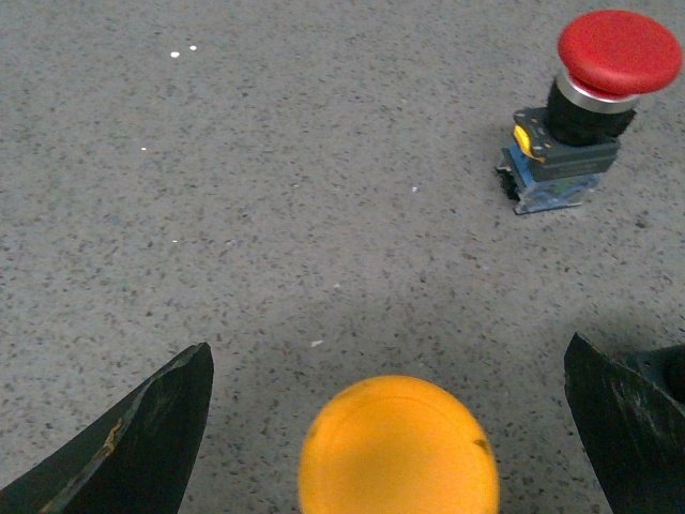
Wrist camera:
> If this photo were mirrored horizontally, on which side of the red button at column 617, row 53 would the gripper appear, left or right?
right
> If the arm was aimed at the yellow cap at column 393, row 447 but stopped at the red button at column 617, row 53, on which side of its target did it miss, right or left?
right
